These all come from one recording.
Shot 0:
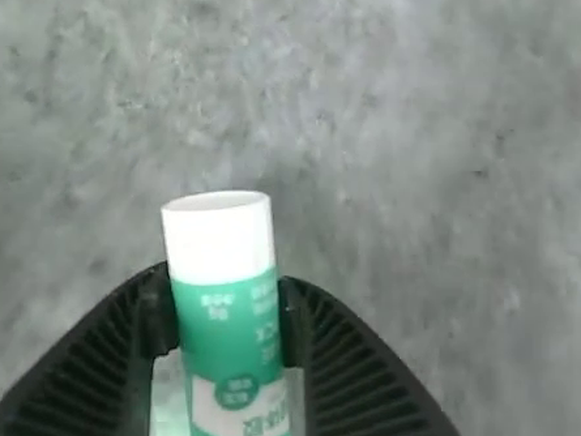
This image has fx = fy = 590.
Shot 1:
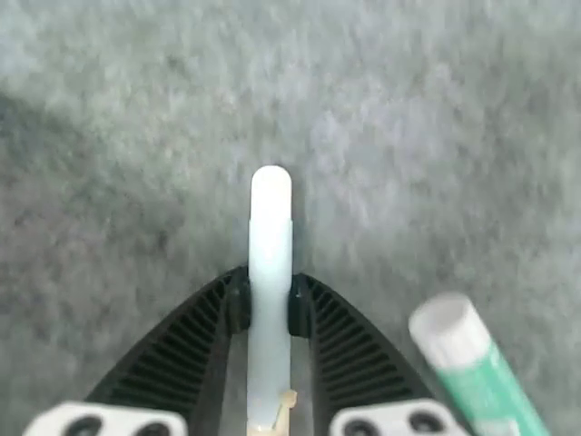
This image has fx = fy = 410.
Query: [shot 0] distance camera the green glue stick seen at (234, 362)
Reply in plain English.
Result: In camera coordinates, the green glue stick seen at (234, 362) has a depth of 11.7 centimetres.
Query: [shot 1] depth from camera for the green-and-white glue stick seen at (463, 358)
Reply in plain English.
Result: The photo places the green-and-white glue stick seen at (463, 358) at a depth of 11.5 centimetres.
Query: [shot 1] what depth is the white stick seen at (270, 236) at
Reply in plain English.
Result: Along the camera's viewing axis, the white stick seen at (270, 236) is 11.5 centimetres out.
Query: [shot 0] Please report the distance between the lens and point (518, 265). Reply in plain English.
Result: The depth of point (518, 265) is 16.4 centimetres.
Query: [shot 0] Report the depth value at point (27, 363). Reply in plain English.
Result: Point (27, 363) is at a depth of 13.7 centimetres.
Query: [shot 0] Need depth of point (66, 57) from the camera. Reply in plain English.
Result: By my estimate, point (66, 57) is 12.8 centimetres from the camera.
